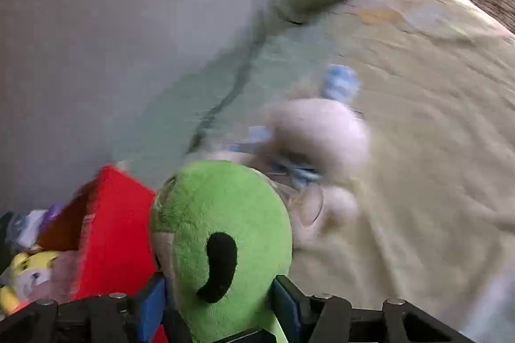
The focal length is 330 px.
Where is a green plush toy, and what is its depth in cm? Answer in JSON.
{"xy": [225, 240], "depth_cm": 11.8}
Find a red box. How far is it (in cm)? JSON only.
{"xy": [113, 240], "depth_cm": 29.9}
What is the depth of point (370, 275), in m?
0.209
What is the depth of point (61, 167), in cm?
86.2
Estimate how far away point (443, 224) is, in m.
0.183
